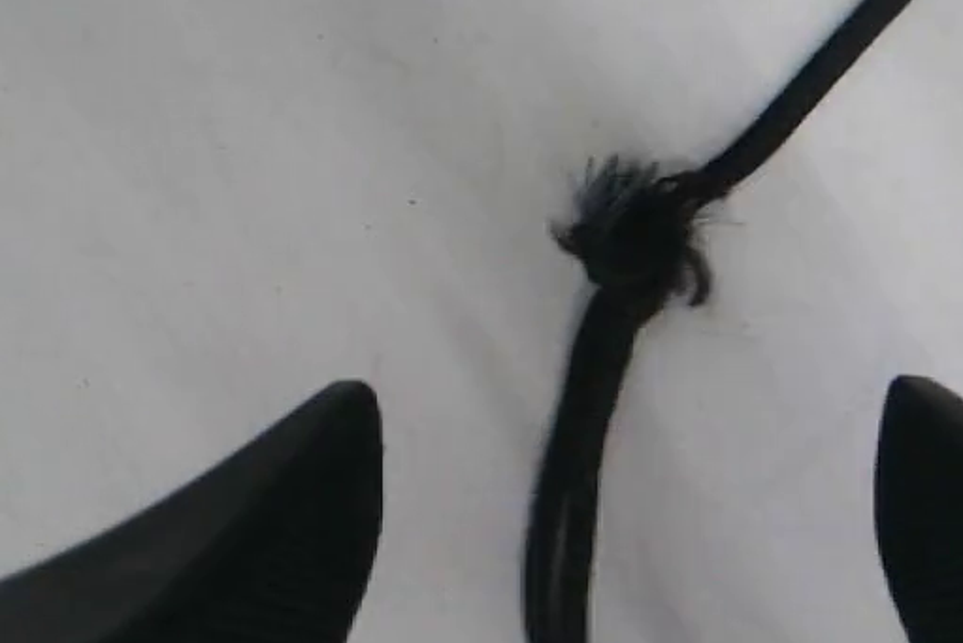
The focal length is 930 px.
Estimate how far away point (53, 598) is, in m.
0.07
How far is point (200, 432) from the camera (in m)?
0.21
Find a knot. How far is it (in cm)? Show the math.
Pixel: (634, 230)
Edge pixels: (577, 194), (705, 262)
Size in pixels = √((705 − 577)² + (262 − 194)²) = 145 px
Actual size ≈ 3.1 cm
Distance from the camera = focal length × actual size ÷ size in pixels = 930 × 3.1 ÷ 145 = 19.9 cm
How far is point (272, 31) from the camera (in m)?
0.19
